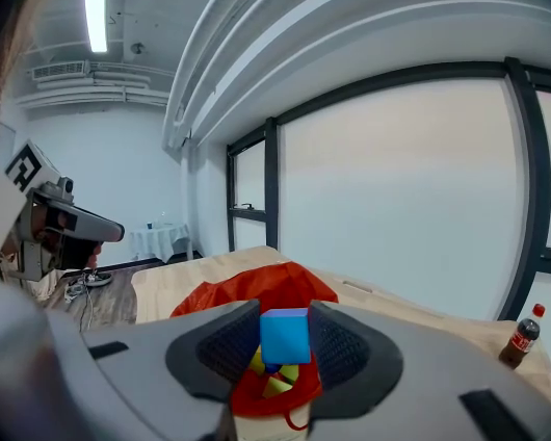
When the point at 361,314 and the point at 198,174 are compared by camera distance, the farther is the point at 198,174.
When the point at 205,290 and the point at 175,131 are compared by camera distance, the farther is the point at 175,131.
The range from the camera to the point at 230,209 is 2.09m.
The distance from the camera to the point at 243,234 is 1.94m.
In the real scene, the point at 230,209 and the point at 175,131 are separated by 1.33m, point to point.
The estimated distance from the point at 205,290 to the point at 198,174 is 2.57m.
